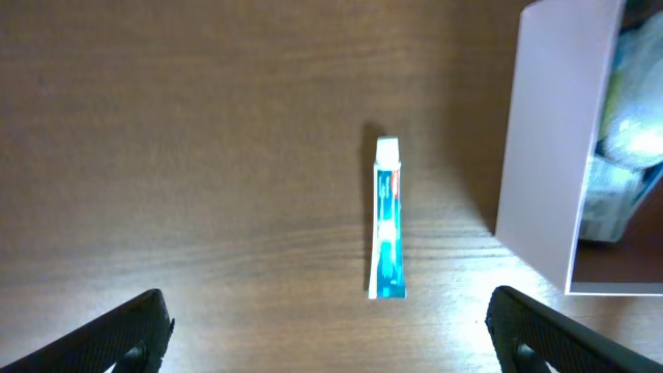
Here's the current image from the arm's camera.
| camera distance difference the surface at (595, 309) vs the surface at (266, 90) (millimeters) | 48 |
| the surface at (147, 143) rearward offset from the surface at (610, 17) (millimeters) | 102 |
| the surface at (547, 216) distance from viewpoint (millimeters) | 227 |
